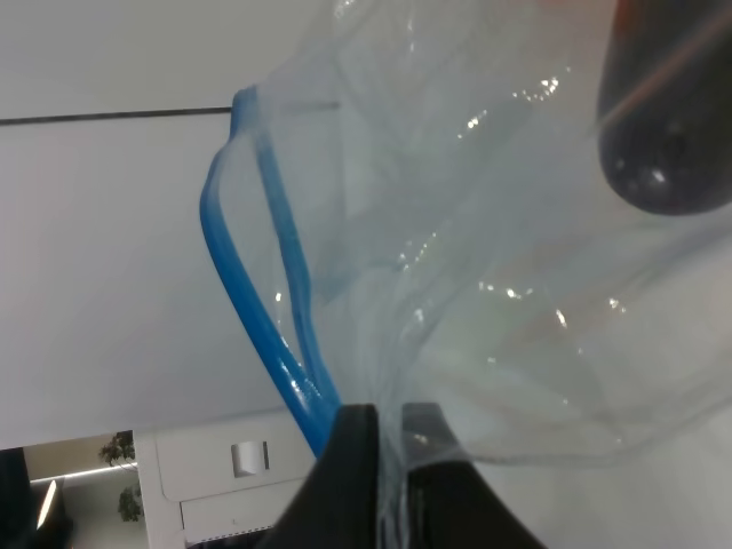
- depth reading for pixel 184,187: 66 centimeters
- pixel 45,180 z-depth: 64 centimeters
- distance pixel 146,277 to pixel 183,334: 7 centimeters
